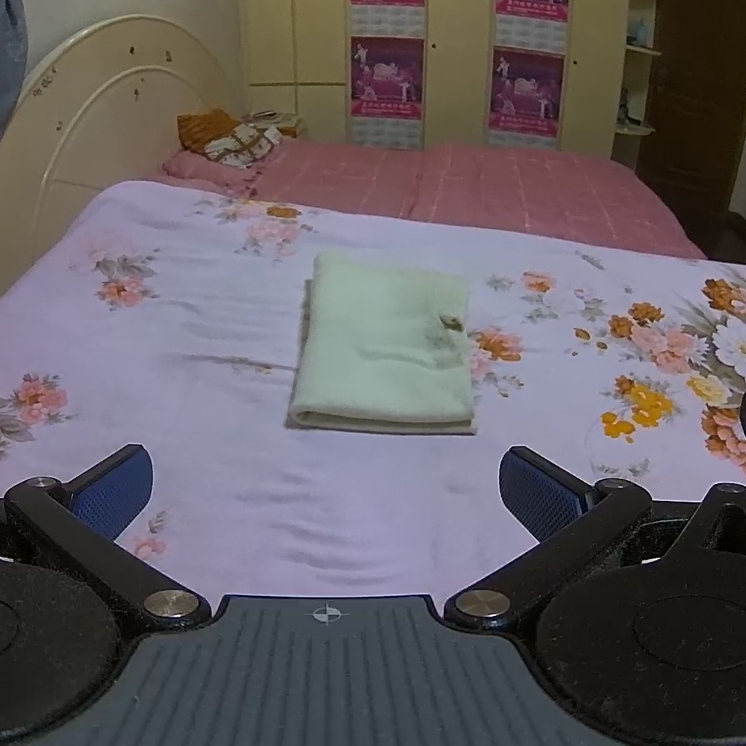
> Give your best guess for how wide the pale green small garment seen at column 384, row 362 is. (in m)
I'd estimate 0.183 m.
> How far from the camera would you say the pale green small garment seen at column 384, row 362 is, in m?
0.569 m.
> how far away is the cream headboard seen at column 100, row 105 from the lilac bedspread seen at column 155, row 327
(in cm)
My estimate is 121.5 cm.
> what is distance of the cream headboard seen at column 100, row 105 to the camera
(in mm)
Close to 1499 mm.
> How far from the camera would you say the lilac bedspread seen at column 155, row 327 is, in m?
It's about 0.655 m away.
